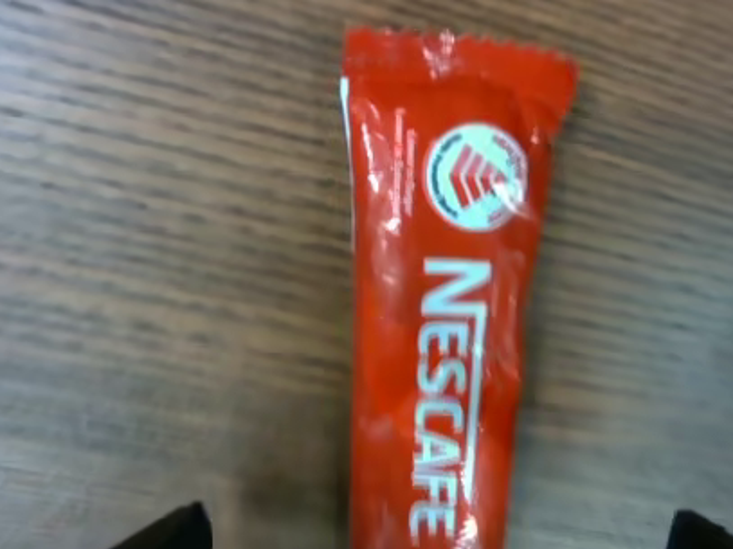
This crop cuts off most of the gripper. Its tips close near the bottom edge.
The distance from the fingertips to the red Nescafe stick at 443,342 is 0.032 meters.
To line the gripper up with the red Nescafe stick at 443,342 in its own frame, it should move 0.001 meters right and 0.031 meters up.
